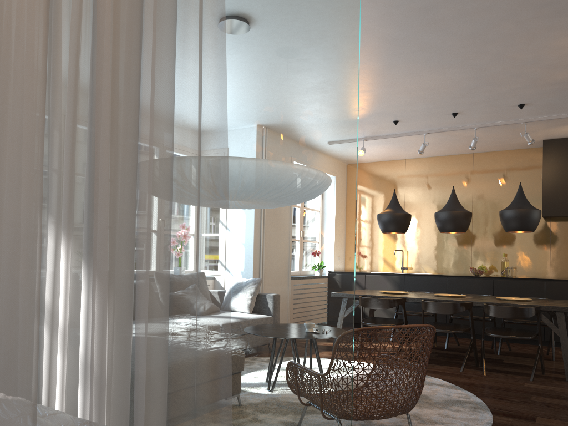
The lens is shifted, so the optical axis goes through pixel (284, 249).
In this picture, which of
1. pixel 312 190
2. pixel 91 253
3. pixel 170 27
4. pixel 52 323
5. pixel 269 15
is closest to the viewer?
pixel 52 323

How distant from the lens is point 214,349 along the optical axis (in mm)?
1134

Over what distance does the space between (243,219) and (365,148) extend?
227 inches

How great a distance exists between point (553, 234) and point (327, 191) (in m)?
6.34

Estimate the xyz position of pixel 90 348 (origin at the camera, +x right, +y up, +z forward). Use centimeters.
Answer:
(-36, -18, 90)

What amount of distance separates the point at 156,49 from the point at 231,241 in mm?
1242

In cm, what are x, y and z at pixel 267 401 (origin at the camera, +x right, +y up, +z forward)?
(-7, -62, 201)

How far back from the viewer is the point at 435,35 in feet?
12.3

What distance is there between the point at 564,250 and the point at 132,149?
7432 millimetres

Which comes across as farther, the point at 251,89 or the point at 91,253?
the point at 251,89

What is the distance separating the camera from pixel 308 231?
1934 mm

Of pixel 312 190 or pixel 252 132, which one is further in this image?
pixel 252 132

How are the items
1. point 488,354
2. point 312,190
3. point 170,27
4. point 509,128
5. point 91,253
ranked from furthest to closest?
point 509,128 > point 488,354 > point 312,190 > point 170,27 > point 91,253

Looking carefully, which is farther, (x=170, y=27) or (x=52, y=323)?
(x=170, y=27)

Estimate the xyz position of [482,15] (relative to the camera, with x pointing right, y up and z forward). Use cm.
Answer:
(139, 164, 343)

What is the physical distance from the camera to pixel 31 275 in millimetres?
715

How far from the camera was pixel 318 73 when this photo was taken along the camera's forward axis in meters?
1.94

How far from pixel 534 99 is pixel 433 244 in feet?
10.4

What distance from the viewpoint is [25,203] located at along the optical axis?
71 cm

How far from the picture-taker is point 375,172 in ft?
27.8

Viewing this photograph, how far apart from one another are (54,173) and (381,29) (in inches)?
135

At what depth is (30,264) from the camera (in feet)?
2.34

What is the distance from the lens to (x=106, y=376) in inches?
32.8
